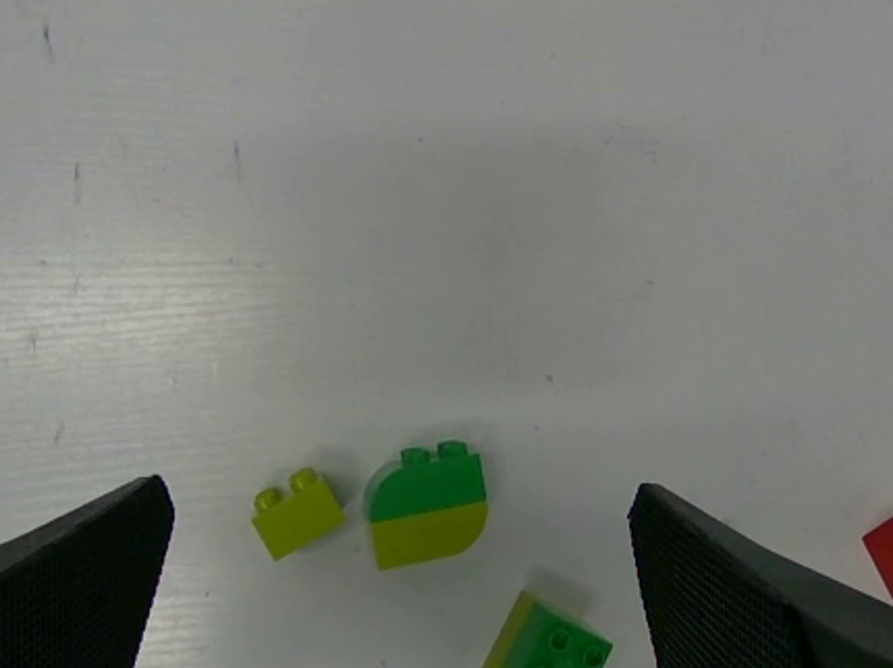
Looking at the picture, what's the actual width of the yellow-green lego near (291, 521)? (Unit: centimetres) Digits only. 2.1
Quick one: depth of the yellow-green lego near (291, 521)? (Unit: centimetres) Digits only. 31.2
What's the physical length of the yellow-green lego near (291, 521)? (Unit: centimetres) Digits only. 3.1
Can you tell how far the dark green lego near (559, 656) is from the camera? (Unit: centimetres) Digits only. 32.3
